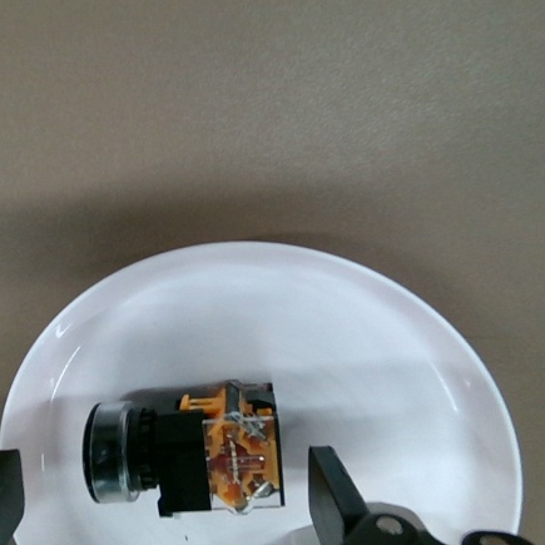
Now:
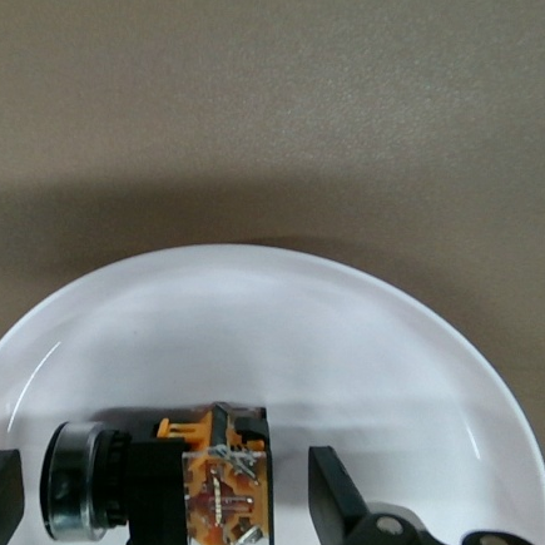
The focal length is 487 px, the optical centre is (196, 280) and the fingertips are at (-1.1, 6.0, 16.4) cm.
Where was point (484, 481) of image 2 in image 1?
[461, 436]
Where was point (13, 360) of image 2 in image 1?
[50, 352]
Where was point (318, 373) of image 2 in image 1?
[317, 351]
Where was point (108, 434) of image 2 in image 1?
[137, 411]
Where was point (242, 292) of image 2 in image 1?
[246, 283]
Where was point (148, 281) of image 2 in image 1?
[164, 278]
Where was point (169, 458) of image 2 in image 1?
[191, 427]
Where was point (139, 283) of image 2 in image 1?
[156, 280]
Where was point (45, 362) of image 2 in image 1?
[78, 353]
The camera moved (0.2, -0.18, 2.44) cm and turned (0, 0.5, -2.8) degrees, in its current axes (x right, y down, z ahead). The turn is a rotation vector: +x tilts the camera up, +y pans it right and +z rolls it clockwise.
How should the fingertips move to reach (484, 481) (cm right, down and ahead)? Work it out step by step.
Match in image 1: (461, 436)
Lens distortion: small
Without the rotation = (461, 436) rotated by (0, -0.5, 2.8) degrees = (448, 448)
Parallax in x = 448 − 484 = -36 px
Pixels from centre = 448 − 196 = 252 px
Depth = (focal length × move right − pixels from centre × move ahead) / parallax = (487 × 0.2 − 252 × 2.44) / (-36) = (97.4 − 614.88) / (-36) = -517.48 / (-36) = 14.4 cm
Right of the camera ≈ 8.6 cm
Down from the camera ≈ 6.1 cm
Offset = (right, down, depth) − fingertips = (8.6, 6.1, 14.4) − (-1.1, 6.0, 16.4) = (9.7, 0.1, -2.0) cm
Between the fingers? no
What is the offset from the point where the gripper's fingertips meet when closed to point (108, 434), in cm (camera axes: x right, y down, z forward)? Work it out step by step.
Match in image 1: (137, 411)
Lens distortion: small
Without the rotation = (137, 411) rotated by (0, -0.5, 2.8) degrees = (126, 408)
Parallax in y = 408 − 434 = -26 px
Pixels from centre = 408 − 280 = 128 px
Depth = (focal length × move down − pixels from centre × move ahead) / parallax = (487 × (-0.18) − 128 × 2.44) / (-26) = (-87.66 − 312.32) / (-26) = -399.98 / (-26) = 15.4 cm
Right of the camera = (x − centre x) × depth / focal length = (108 − 196) × 15.4 / 487 = -2.8 cm
Down from the camera = (y − centre y) × depth / focal length = (434 − 280) × 15.4 / 487 = 4.9 cm
Offset = (right, down, depth) − fingertips = (-2.8, 4.9, 15.4) − (-1.1, 6.0, 16.4) = (-1.7, -1.1, -1.0) cm
Between the fingers? maybe
